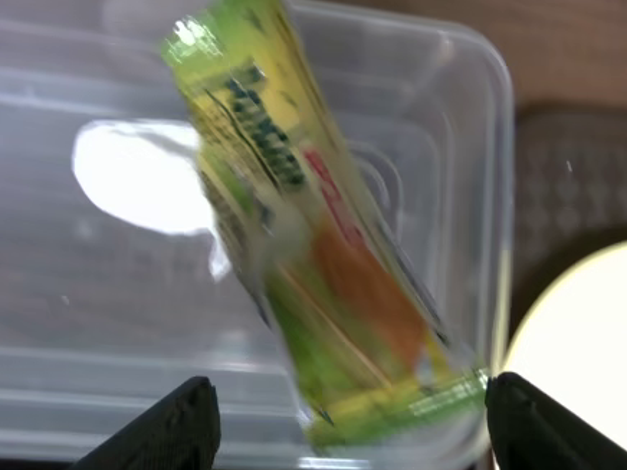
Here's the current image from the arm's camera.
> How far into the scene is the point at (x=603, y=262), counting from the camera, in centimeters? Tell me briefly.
The point at (x=603, y=262) sits 21.5 centimeters from the camera.
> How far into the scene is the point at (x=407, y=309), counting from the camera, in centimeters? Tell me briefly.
The point at (x=407, y=309) sits 13.0 centimeters from the camera.
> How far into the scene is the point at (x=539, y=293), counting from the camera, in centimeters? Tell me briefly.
The point at (x=539, y=293) sits 23.0 centimeters from the camera.
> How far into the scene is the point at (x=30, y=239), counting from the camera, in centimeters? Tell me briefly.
The point at (x=30, y=239) sits 22.4 centimeters from the camera.
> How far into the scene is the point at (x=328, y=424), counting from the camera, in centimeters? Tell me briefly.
The point at (x=328, y=424) sits 12.9 centimeters from the camera.
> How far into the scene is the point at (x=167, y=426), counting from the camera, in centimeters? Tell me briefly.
The point at (x=167, y=426) sits 7.6 centimeters from the camera.
